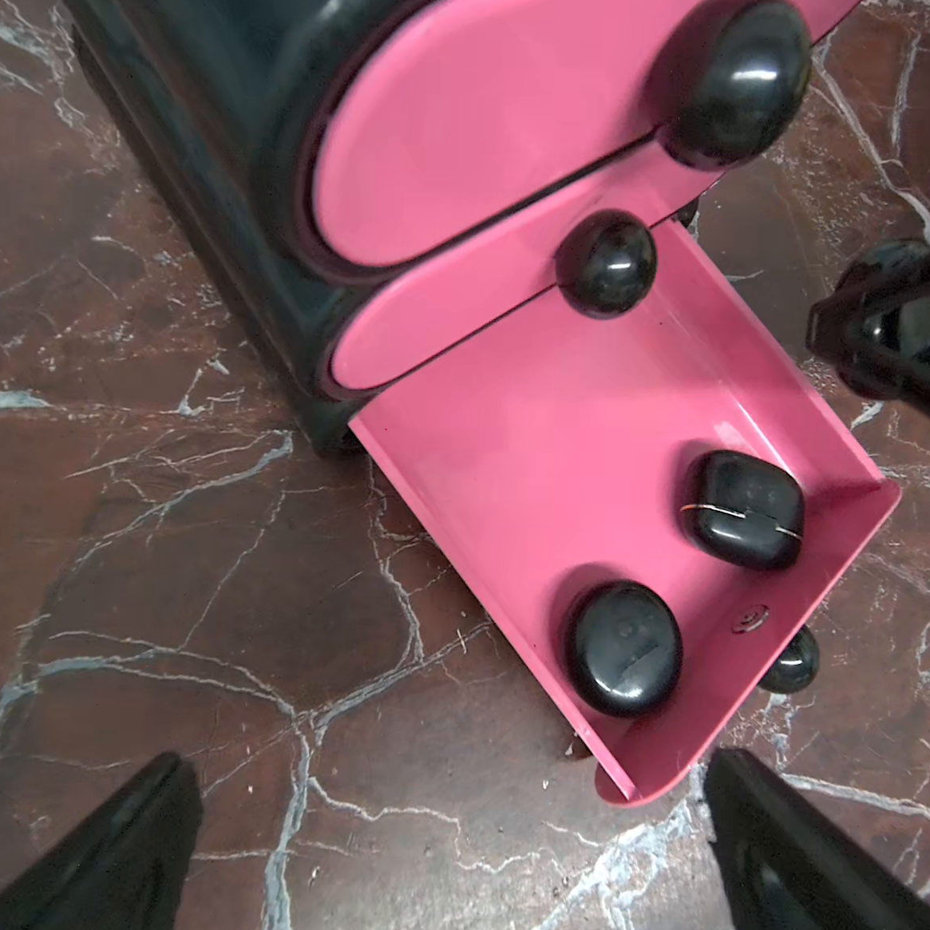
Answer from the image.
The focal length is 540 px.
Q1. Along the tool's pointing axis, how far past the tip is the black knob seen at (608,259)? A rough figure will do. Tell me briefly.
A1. Around 4 inches forward.

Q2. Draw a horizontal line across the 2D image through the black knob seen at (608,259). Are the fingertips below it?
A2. Yes.

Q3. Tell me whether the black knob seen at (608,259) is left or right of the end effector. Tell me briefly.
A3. It's right for the black knob seen at (608,259).

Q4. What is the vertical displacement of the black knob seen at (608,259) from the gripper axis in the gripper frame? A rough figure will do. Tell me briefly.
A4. 3 inches up.

